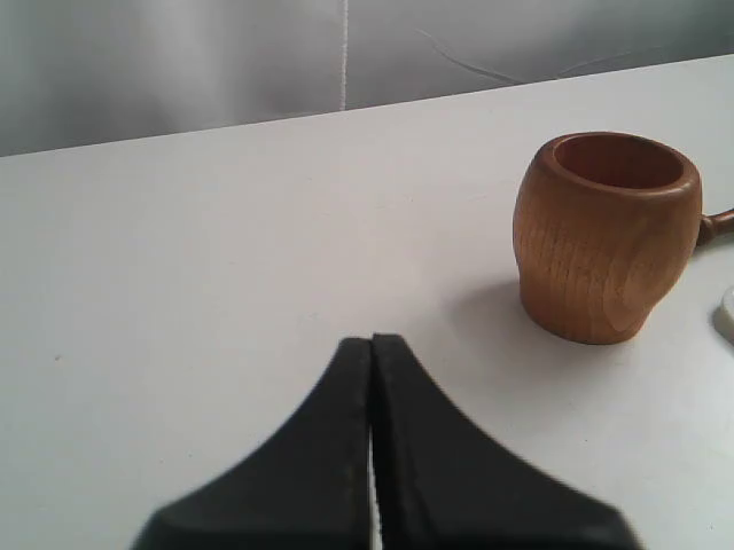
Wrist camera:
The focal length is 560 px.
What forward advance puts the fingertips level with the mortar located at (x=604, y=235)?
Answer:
15.9 centimetres
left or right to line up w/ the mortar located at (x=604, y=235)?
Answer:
right
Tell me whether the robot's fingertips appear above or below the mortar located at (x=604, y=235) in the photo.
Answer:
below
